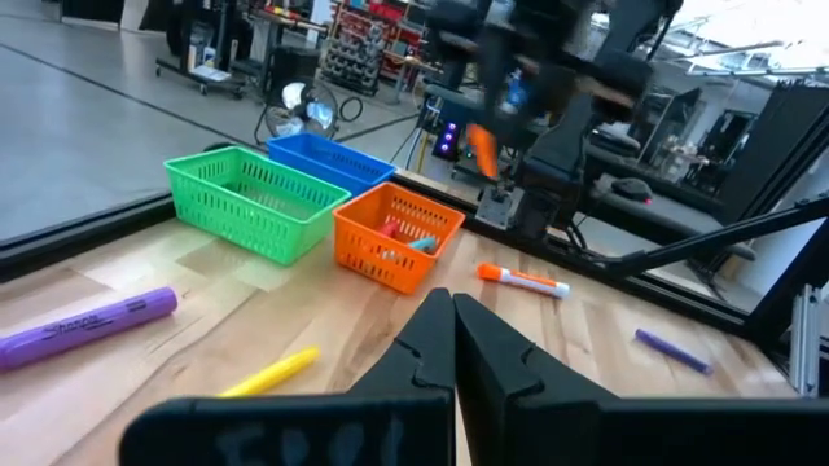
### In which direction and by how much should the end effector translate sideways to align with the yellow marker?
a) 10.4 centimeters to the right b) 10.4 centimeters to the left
b

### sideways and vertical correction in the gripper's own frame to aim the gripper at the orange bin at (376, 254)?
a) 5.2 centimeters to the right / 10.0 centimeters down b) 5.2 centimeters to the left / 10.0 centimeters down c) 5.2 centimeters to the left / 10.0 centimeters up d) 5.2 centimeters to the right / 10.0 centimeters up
b

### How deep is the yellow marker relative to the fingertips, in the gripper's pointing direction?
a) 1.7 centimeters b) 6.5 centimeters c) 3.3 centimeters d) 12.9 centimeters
d

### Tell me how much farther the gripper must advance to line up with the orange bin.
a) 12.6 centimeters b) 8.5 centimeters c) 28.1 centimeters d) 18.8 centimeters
c

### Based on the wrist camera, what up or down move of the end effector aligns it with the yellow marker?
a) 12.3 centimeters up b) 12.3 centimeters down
b

